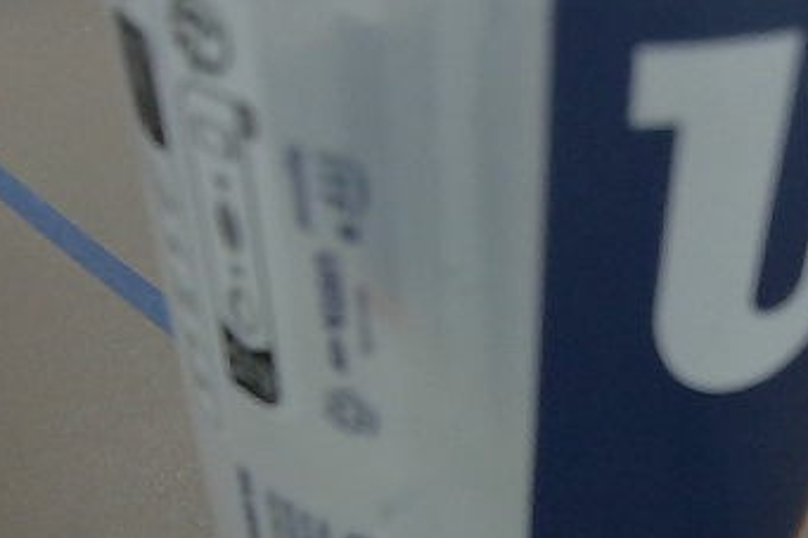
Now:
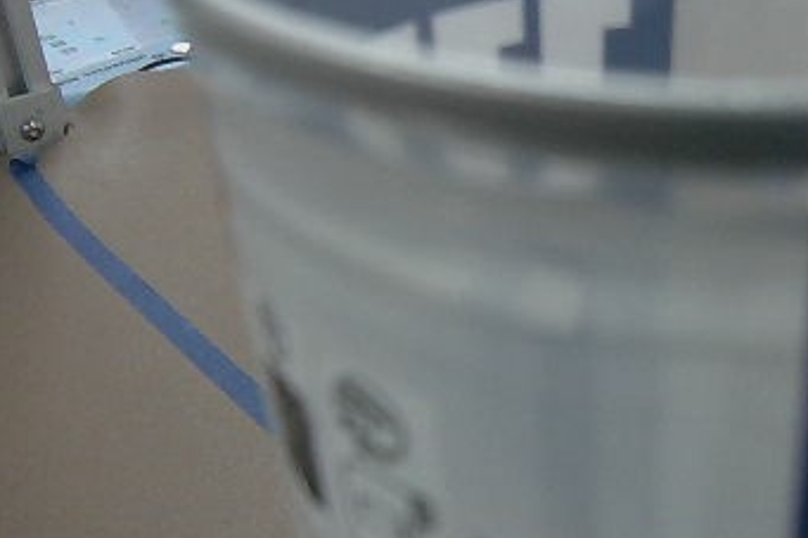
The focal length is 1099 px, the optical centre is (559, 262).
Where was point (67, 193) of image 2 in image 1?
out of view
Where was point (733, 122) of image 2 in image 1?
moved
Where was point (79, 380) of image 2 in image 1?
out of view
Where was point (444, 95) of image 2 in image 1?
moved
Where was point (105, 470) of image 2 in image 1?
out of view
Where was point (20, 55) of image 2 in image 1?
out of view
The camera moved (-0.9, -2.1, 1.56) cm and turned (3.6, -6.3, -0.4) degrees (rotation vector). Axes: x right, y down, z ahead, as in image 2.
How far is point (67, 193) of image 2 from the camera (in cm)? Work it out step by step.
In image 1: out of view, so can't triangulate
Depth ~ 46.2 cm
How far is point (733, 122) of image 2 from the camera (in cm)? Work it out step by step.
In image 1: it moved, so can't triangulate
Depth ~ 10.6 cm
